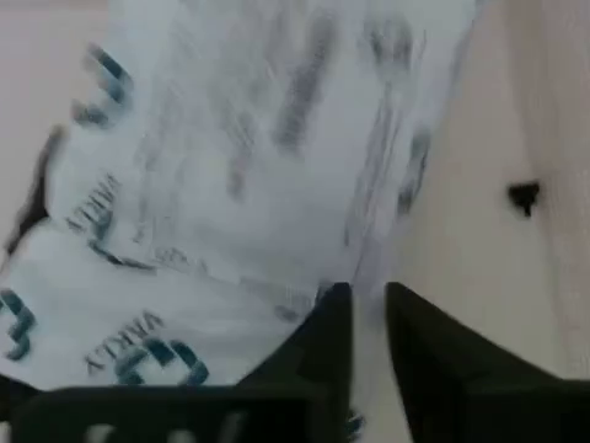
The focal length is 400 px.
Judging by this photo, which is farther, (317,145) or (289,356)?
(317,145)

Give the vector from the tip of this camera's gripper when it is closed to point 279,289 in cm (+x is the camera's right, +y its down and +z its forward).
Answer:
(-2.3, -0.2, 0.0)

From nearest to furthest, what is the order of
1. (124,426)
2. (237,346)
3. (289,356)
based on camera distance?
(124,426), (289,356), (237,346)

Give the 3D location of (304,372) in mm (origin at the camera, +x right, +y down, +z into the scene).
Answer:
(2, 23, 61)

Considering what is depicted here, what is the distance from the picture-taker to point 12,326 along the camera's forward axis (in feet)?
0.351

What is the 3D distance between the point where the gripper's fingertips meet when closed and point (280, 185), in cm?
3.8

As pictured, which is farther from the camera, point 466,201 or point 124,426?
point 466,201

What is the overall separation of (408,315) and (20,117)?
22.7 cm

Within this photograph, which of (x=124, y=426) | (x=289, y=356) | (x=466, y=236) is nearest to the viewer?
(x=124, y=426)

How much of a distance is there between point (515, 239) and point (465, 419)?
17.5 centimetres

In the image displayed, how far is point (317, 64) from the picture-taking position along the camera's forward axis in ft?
0.367

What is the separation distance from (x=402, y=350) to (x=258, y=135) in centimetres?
6.7

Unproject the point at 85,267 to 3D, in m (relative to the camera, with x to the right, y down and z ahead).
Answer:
(-0.055, 0.012, 0.108)

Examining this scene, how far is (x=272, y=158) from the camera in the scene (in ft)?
0.364

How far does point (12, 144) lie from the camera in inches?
8.56

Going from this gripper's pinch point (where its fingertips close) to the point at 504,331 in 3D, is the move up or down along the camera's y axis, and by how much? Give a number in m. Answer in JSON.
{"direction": "down", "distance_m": 0.036}

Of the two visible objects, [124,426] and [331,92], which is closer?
[124,426]

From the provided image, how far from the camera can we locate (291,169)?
0.111 meters

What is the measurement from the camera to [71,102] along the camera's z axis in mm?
214

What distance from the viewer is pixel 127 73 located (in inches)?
4.41

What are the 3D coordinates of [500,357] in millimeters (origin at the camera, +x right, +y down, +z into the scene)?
(34, 22, 62)

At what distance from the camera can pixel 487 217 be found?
0.204 metres

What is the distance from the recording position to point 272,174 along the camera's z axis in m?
0.111

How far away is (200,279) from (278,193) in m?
0.031

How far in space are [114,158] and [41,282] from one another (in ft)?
0.121

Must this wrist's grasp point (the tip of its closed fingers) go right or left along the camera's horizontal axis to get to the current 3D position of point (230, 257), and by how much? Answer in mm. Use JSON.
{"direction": "left", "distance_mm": 36}

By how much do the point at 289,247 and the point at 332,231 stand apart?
0.013 m
